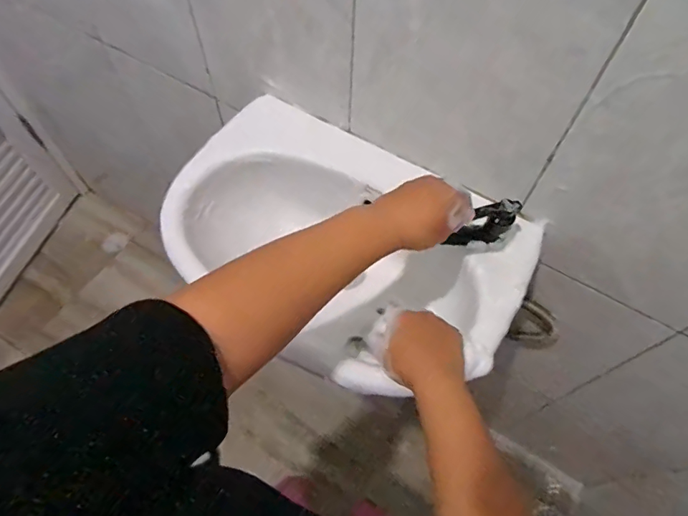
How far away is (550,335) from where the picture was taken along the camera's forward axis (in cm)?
72.7

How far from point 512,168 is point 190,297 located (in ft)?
1.261

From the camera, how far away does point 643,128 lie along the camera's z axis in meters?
0.409

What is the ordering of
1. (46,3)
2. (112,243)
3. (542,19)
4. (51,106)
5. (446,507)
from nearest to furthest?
(446,507)
(542,19)
(46,3)
(51,106)
(112,243)

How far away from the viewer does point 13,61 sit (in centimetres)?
121.7

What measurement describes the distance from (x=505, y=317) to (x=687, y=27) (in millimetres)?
300

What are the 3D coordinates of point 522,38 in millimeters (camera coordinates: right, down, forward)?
(162, -198, 413)

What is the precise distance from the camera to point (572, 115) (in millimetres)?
433

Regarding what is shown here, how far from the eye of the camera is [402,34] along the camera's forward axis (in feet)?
1.569

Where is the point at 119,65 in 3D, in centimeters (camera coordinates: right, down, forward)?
(-63.8, -54.9, 136.8)

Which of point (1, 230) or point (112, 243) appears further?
point (112, 243)

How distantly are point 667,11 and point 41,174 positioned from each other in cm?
156.8

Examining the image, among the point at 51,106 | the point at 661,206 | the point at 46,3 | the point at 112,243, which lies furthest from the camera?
the point at 112,243

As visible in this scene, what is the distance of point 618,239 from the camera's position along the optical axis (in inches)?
20.50

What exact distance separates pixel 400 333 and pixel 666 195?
298 millimetres

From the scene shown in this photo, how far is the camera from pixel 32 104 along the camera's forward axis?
129.9 cm

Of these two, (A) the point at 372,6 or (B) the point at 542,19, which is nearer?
(B) the point at 542,19

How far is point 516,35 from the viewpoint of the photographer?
415mm

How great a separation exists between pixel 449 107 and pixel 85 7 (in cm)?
116.1

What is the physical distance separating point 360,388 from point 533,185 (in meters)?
0.298

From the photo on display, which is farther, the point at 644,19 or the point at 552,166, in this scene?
the point at 552,166

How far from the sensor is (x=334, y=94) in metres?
0.604

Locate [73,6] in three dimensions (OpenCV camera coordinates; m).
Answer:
(-0.682, -0.636, 1.220)
